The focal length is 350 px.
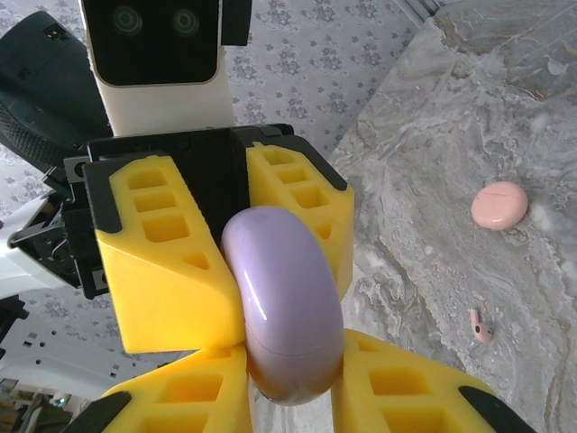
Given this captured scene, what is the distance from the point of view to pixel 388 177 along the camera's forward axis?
0.521 m

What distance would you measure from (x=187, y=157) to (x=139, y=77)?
32mm

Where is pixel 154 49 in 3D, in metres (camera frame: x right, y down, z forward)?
(-0.045, -0.055, 0.115)

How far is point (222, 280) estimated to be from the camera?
7.6 cm

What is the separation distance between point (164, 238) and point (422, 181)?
42.4 cm

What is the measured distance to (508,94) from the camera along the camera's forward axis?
409mm

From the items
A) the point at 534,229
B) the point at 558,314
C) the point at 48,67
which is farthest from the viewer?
the point at 534,229

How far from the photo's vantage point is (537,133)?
35.4 centimetres

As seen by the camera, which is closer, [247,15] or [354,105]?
[247,15]

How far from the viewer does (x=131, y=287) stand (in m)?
0.082

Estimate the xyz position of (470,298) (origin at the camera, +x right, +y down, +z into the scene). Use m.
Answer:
(0.171, 0.077, 0.331)

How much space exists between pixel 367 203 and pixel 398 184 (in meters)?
0.058

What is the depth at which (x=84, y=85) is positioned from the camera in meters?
0.193

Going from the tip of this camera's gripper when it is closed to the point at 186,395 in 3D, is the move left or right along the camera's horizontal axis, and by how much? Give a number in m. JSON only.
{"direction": "left", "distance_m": 0.022}

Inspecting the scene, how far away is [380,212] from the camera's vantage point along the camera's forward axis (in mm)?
497

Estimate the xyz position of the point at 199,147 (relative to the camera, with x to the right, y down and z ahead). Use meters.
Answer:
(-0.035, -0.027, 0.136)

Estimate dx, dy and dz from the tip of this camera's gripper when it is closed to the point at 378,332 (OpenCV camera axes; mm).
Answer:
(100, 96, 307)

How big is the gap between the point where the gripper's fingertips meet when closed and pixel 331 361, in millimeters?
24

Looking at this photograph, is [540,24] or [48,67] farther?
[540,24]

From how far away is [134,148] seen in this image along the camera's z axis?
0.411ft

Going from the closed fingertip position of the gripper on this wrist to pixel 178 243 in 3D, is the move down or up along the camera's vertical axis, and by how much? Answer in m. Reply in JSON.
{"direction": "up", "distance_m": 0.029}

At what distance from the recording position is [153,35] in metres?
0.113

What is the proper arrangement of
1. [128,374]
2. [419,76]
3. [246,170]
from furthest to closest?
1. [419,76]
2. [128,374]
3. [246,170]

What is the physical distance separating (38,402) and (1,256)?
12.006ft

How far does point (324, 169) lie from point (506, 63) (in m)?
0.444

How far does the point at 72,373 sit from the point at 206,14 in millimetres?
526

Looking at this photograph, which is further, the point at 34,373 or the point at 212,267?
the point at 34,373
